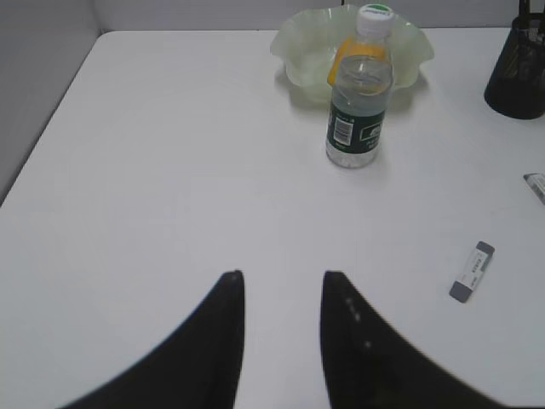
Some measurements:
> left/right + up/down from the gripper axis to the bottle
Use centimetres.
It needs 8.2 centimetres right and 3.0 centimetres up.
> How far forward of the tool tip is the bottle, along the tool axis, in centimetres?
31.0 centimetres.
